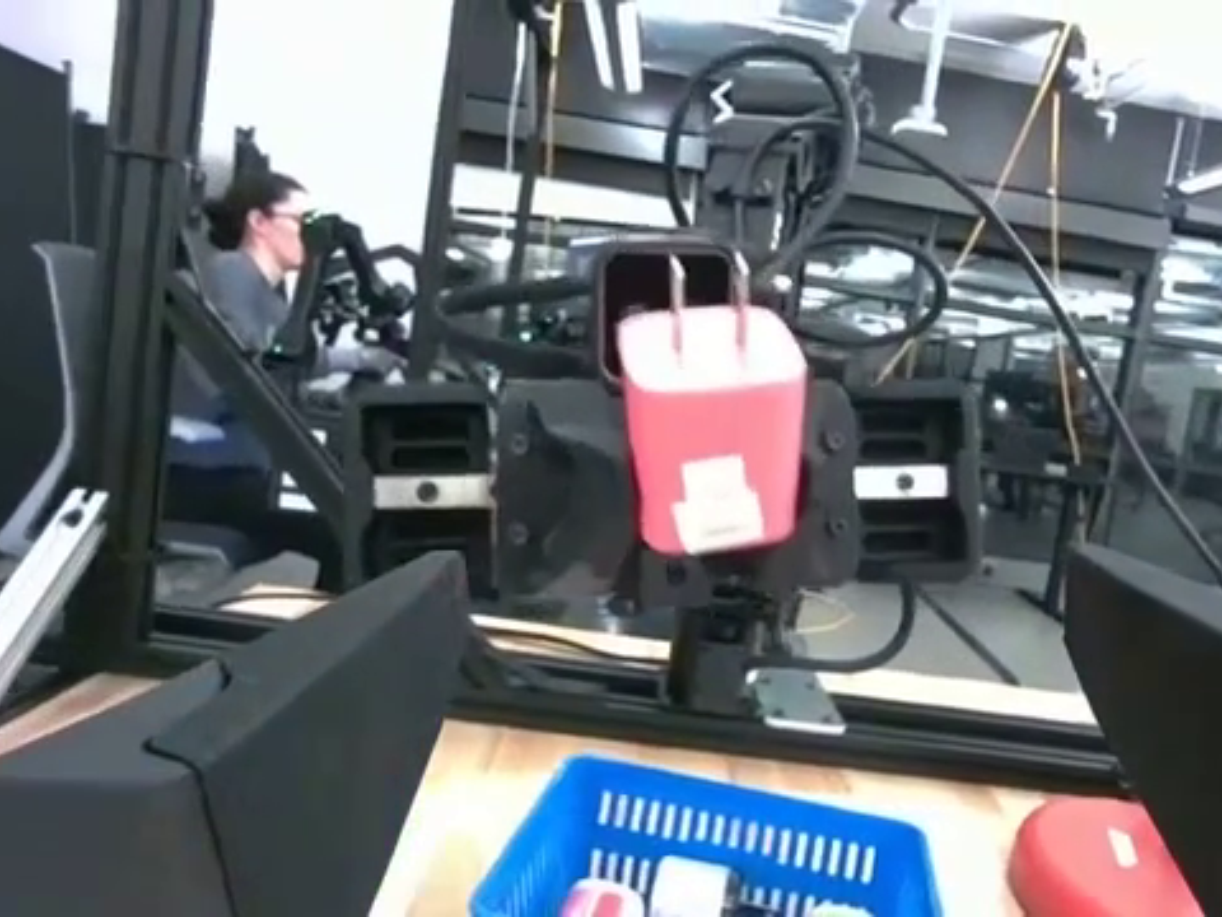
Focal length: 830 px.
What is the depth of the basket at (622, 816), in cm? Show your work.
True span ≈ 16.2 cm
Edge pixels: (515, 836), (922, 836)
Span in pixels = 922 − 515 = 407 px
Distance = focal length × true span / span in pixels = 830 × 16.2 / 407 = 33.0 cm
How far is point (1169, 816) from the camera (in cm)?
8.7
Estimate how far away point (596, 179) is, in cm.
393.4
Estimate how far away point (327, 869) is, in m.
0.074
